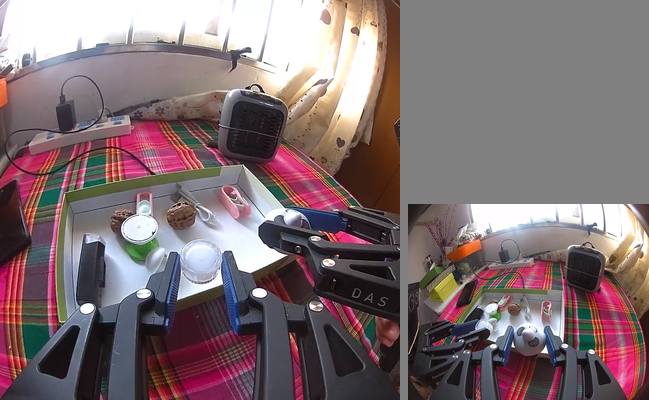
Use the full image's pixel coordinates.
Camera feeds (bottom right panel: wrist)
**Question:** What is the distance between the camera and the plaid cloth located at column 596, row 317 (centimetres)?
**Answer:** 18.0 cm

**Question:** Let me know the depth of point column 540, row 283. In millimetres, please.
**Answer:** 302 mm

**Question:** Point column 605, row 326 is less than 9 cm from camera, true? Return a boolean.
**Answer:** false

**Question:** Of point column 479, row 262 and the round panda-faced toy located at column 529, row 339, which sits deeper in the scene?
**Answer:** point column 479, row 262

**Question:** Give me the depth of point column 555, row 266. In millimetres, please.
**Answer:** 394 mm

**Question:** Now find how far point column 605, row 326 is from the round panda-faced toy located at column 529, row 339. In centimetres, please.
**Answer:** 19.1 cm

